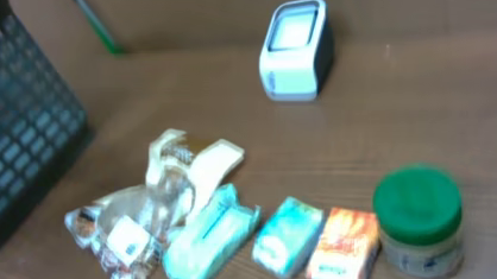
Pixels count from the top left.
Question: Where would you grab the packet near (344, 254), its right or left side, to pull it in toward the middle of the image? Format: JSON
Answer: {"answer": "left"}

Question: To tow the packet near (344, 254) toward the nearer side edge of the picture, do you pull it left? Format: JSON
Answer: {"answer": "no"}

